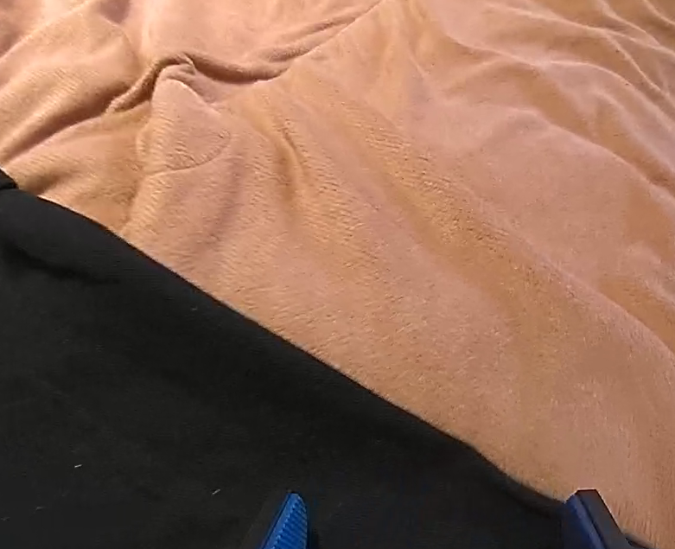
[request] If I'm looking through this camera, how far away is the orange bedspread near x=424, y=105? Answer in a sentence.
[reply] In camera coordinates, the orange bedspread near x=424, y=105 has a depth of 24.0 cm.
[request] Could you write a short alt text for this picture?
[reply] Black fabric lies across a soft, wrinkled orange-tan cloth, with two blue gripper tips at the bottom edge.
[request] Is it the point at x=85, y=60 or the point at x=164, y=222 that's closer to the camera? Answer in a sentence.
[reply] Looking at the point at x=85, y=60 and the point at x=164, y=222, the camera sits closer to the point at x=164, y=222.
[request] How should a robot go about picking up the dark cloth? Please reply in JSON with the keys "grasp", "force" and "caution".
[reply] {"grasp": "pinch a fold near the edge", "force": "gentle but firm", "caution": "avoid catching the fabric underneath"}
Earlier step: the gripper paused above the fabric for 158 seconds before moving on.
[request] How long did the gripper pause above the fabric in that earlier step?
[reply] 158 seconds
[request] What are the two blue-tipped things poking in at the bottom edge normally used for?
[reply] They are gripper fingers, used for grasping and holding objects.
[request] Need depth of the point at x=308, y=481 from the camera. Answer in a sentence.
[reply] Relative to the camera, the point at x=308, y=481 sits at a depth of 13.5 cm.
